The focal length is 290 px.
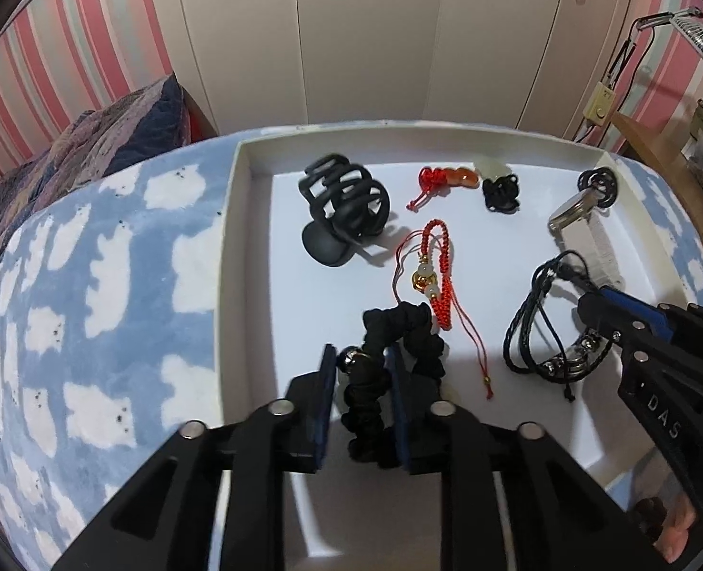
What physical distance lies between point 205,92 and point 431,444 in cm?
102.7

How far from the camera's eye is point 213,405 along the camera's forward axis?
0.13 metres

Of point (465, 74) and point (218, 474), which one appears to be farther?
point (465, 74)

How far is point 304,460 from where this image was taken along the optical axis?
0.07m

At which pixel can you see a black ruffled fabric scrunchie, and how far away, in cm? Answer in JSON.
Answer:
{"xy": [367, 380], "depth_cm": 11.1}

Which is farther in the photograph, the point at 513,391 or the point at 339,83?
the point at 339,83

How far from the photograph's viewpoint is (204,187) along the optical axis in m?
0.19

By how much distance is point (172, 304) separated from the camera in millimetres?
154

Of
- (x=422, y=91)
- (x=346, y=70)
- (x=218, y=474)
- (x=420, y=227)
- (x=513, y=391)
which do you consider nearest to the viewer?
(x=218, y=474)

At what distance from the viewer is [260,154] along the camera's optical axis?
0.573 ft

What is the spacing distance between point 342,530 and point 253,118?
104.6 cm

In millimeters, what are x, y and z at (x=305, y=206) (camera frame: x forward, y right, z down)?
(181, -29, -50)

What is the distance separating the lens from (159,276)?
161 mm

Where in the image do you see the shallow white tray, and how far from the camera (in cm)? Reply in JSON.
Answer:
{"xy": [232, 224], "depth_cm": 14.4}

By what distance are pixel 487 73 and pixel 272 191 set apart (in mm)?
985

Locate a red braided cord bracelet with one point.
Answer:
[437,273]

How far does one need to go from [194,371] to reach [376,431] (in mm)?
100

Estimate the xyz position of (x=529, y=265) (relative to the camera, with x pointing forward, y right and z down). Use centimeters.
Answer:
(16.6, 11.6, -1.3)

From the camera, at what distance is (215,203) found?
0.611ft

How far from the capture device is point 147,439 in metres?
0.12
